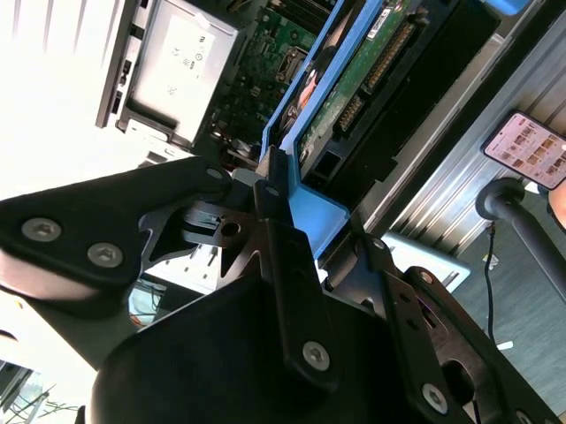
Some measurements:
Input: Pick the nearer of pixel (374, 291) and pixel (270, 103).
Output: Pixel (374, 291)
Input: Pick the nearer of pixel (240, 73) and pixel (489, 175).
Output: Pixel (240, 73)
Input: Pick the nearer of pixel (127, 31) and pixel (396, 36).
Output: Pixel (396, 36)
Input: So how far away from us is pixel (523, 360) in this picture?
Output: About 2125 millimetres
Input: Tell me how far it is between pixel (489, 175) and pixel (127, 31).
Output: About 565 millimetres
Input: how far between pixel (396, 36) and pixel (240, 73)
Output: About 411 millimetres
